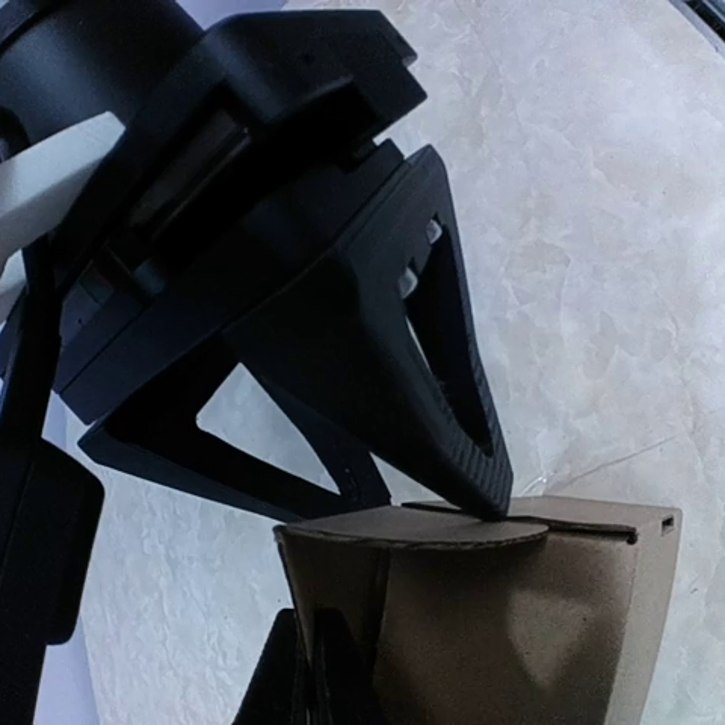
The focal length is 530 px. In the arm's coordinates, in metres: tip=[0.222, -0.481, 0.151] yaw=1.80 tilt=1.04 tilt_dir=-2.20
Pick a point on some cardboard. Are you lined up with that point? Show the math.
Cardboard: pixel (526, 618)
Spot straight below the gripper: (397, 604)
Gap right in the image ≈ 0.027 m
Gap up in the image ≈ -0.003 m
Image right, in the arm's axes = (cos(yaw), sin(yaw)) = (cos(1.80), sin(1.80)) = (-0.227, 0.974)
Image up, in the arm's axes = (-sin(yaw), cos(yaw)) = (-0.974, -0.227)
Move = gap right × image right + gap up × image up = 0.027 × (-0.227, 0.974) + (-0.003) × (-0.974, -0.227) = (-0.003, 0.027) m
Goal = tip + move = (0.222, -0.481) + (-0.003, 0.027) = (0.219, -0.454) m
Distance to move = √((-0.003)² + 0.027²) = 0.027 m
Lined up (within 0.02 m)? 0.027 ≥ 0.02, so no
